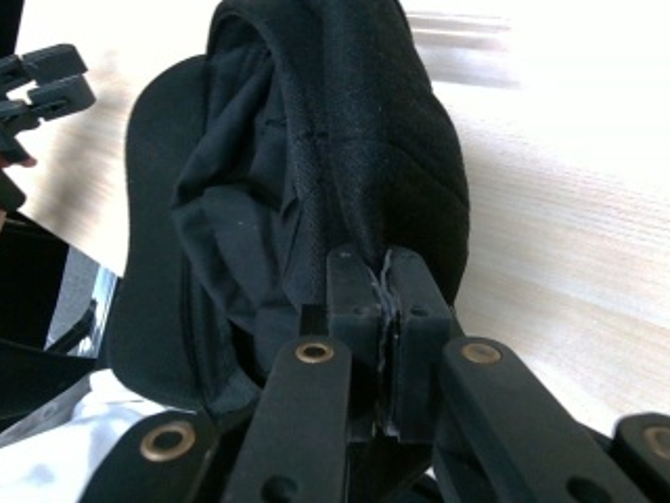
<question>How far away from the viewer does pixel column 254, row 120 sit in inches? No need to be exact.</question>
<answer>10 in</answer>
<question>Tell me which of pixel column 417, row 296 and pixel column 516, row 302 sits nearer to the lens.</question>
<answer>pixel column 417, row 296</answer>
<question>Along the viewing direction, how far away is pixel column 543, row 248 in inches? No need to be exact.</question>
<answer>8 in</answer>
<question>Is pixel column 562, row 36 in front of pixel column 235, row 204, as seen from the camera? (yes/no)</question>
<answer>yes</answer>
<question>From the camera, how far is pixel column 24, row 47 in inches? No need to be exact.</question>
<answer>19 in</answer>
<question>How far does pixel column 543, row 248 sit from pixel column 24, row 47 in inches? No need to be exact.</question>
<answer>22 in</answer>
